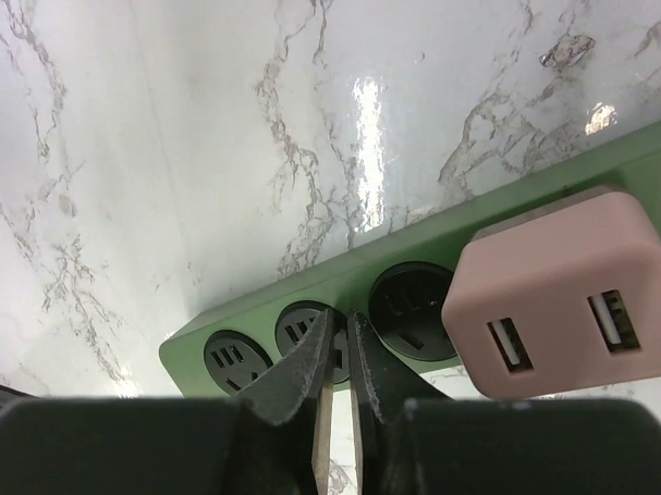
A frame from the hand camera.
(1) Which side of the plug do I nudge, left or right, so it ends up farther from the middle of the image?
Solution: left
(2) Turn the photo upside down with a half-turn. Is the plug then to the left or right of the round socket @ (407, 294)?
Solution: left
